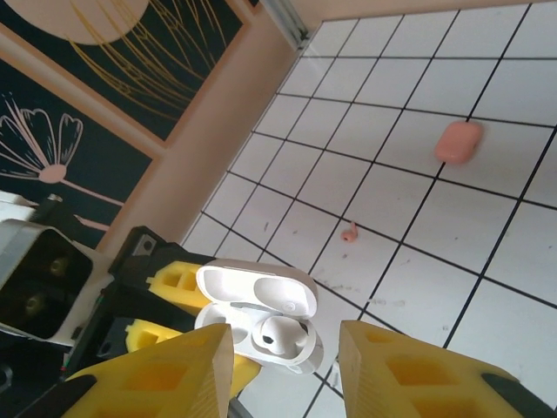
### Of the surface at (168, 27) and the closed salmon-pink case at (459, 142), which lies nearer to the camera?
A. the surface at (168, 27) B. the closed salmon-pink case at (459, 142)
B

### the depth at the salmon-pink earbud at (350, 232)?
A. 14.2 centimetres B. 90.8 centimetres C. 49.0 centimetres D. 26.4 centimetres
C

### Could you work out the distance between the closed salmon-pink case at (459, 142) and the salmon-pink earbud at (350, 232)?
A. 18.3 centimetres B. 12.7 centimetres C. 26.6 centimetres D. 38.5 centimetres
A

### Camera-wise, the surface at (255, 63) or the surface at (149, 366), which is closer?
A. the surface at (149, 366) B. the surface at (255, 63)
A

### What depth does the camera see the surface at (269, 398) at?
A. 22.3 centimetres B. 45.6 centimetres
B

### Of the surface at (271, 210) and the surface at (98, 262), is the latter farther from the camera?
A. Yes B. No
B

